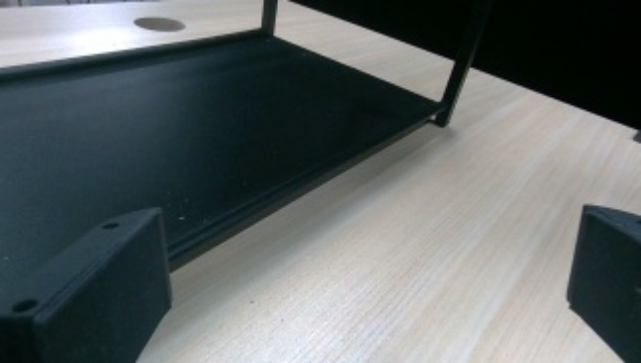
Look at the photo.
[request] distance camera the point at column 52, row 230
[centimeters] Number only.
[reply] 16.2
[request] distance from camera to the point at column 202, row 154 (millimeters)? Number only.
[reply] 223
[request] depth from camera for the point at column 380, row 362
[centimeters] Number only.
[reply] 14.6
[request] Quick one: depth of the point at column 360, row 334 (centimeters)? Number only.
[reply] 15.4
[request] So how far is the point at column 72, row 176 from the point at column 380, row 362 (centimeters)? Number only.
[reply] 15.0
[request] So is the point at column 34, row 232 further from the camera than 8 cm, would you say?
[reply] Yes.
